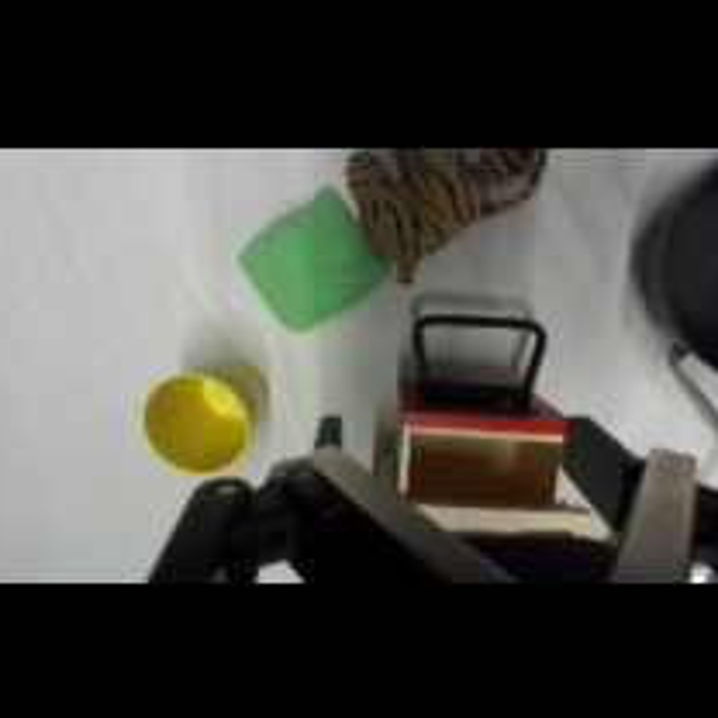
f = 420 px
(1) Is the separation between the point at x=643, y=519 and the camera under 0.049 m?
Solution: No
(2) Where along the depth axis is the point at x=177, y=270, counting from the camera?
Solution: About 0.371 m.
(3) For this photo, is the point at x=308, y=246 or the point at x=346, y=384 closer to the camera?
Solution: That's the point at x=308, y=246.
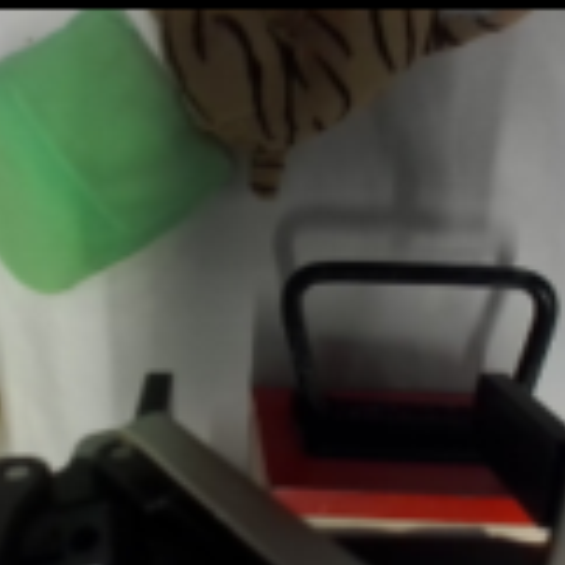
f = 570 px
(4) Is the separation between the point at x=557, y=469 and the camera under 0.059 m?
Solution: No
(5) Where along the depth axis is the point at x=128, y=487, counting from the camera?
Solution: About 0.094 m.
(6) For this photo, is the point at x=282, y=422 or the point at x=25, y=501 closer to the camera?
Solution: That's the point at x=25, y=501.
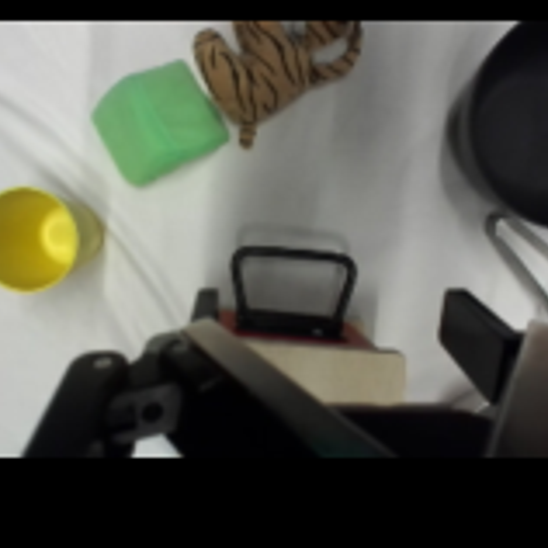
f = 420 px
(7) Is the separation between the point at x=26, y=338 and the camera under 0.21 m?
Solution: No
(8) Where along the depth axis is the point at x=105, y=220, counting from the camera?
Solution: About 0.388 m.
